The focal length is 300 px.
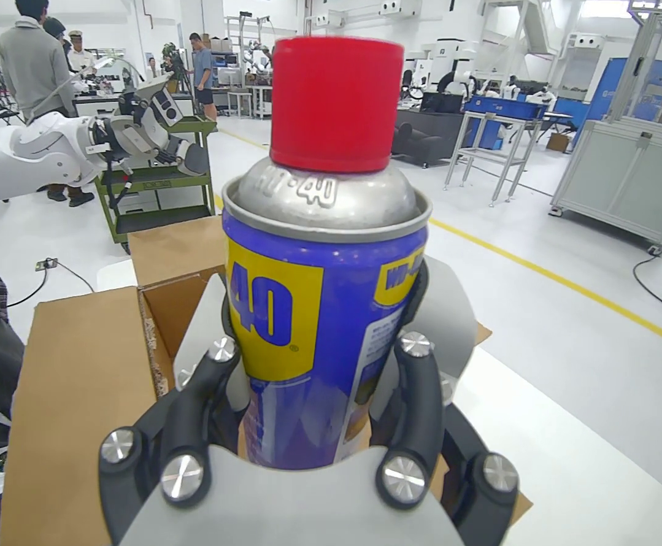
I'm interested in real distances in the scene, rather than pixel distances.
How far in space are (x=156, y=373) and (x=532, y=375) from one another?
1.536m

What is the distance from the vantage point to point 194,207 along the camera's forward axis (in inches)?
87.01

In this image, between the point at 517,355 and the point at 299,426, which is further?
the point at 517,355

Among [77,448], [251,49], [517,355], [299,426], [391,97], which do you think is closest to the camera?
[391,97]

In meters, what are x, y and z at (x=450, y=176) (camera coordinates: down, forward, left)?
(-1.073, 3.361, -1.317)

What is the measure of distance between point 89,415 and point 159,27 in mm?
7629

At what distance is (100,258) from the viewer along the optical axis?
1773mm

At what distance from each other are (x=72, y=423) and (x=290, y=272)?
0.290 meters

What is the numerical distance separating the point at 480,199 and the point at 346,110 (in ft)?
11.628

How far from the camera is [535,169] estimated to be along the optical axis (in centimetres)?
413.7

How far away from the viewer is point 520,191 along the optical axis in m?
3.462

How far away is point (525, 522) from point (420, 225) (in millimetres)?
451

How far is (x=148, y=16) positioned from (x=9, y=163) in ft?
23.850

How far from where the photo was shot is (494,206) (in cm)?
304.8

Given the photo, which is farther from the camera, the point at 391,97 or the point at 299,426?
the point at 299,426

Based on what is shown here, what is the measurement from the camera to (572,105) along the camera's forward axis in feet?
14.377

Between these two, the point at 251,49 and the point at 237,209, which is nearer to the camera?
the point at 237,209

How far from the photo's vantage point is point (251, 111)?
560.8 cm

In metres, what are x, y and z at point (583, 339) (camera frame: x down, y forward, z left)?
(0.345, 1.529, -1.304)

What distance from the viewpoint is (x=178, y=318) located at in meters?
0.445

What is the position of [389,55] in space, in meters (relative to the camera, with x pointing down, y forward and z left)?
(-0.050, 0.066, -0.013)

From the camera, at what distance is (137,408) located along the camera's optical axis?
9.74 inches

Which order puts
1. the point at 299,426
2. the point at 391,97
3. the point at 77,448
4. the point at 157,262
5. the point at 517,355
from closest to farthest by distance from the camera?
the point at 391,97 → the point at 299,426 → the point at 77,448 → the point at 157,262 → the point at 517,355
